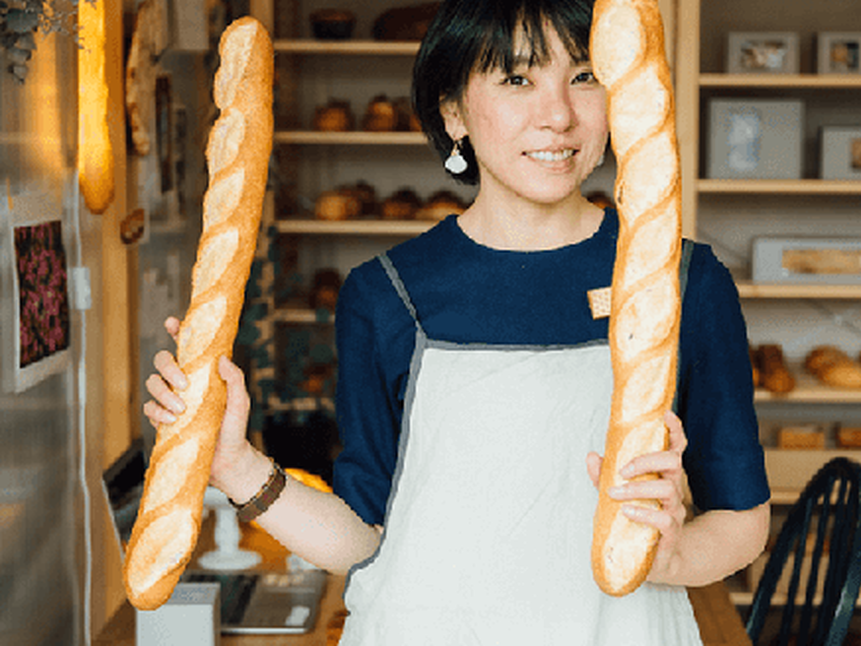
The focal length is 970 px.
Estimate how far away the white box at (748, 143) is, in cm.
322.3
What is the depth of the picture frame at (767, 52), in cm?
323.2
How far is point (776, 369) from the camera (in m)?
3.287
